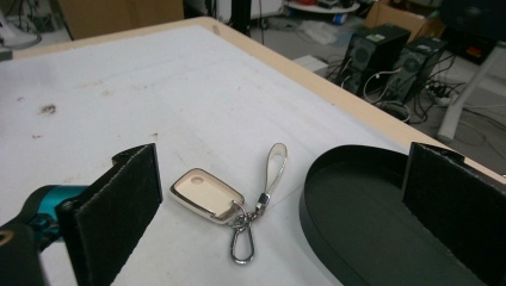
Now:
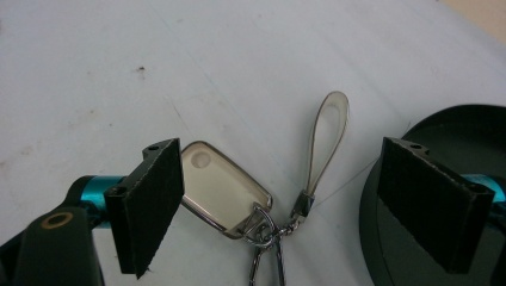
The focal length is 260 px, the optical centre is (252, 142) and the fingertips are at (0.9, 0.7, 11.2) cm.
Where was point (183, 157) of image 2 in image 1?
[185, 178]
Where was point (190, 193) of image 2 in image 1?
[190, 197]
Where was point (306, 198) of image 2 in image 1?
[264, 194]
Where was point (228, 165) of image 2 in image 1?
[215, 181]
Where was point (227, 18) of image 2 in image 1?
[212, 110]
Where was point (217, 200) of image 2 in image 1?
[209, 201]
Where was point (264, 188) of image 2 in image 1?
[239, 193]
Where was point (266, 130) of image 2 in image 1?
[238, 166]
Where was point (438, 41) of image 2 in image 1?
[335, 123]
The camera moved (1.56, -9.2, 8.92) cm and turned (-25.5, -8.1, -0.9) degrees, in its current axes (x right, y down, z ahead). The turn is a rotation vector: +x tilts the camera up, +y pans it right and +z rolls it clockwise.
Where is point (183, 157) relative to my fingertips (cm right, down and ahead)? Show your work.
Match in image 1: (185, 178)
Lens distortion: small
Corrected for the turn = (185, 178) rotated by (25.5, 8.1, 0.9) degrees = (222, 59)
Disparity in y = 59 − 157 = -98 px
Pixels from centre = 59 − 142 = -83 px
Depth = (focal length × move down − pixels from centre × move ahead) ÷ disparity = (260 × (-9.2) − (-83) × 8.92) ÷ (-98) = (-2392 − (-740.36)) ÷ (-98) = -1651.64 ÷ (-98) = 16.9 cm
Right of the camera = (x − centre x) × depth ÷ focal length = (183 − 252) × 16.9 ÷ 260 = -4.5 cm
Down from the camera = (y − centre y) × depth ÷ focal length = (157 − 142) × 16.9 ÷ 260 = 1.0 cm
Offset = (right, down, depth) − fingertips = (-4.5, 1.0, 16.9) − (0.9, 0.7, 11.2) = (-5.4, 0.3, 5.7) cm
Between the fingers? no
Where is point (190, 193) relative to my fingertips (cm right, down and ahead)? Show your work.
Match in image 1: (190, 197)
Lens distortion: small
Corrected for the turn = (190, 197) rotated by (25.5, 8.1, 0.9) degrees = (228, 79)
Disparity in y = 79 − 193 = -114 px
Pixels from centre = 79 − 142 = -63 px
Depth = (focal length × move down − pixels from centre × move ahead) ÷ disparity = (260 × (-9.2) − (-63) × 8.92) ÷ (-114) = (-2392 − (-561.96)) ÷ (-114) = -1830.04 ÷ (-114) = 16.1 cm
Right of the camera = (x − centre x) × depth ÷ focal length = (190 − 252) × 16.1 ÷ 260 = -3.8 cm
Down from the camera = (y − centre y) × depth ÷ focal length = (193 − 142) × 16.1 ÷ 260 = 3.2 cm
Offset = (right, down, depth) − fingertips = (-3.8, 3.2, 16.1) − (0.9, 0.7, 11.2) = (-4.7, 2.5, 4.9) cm
Between the fingers? no
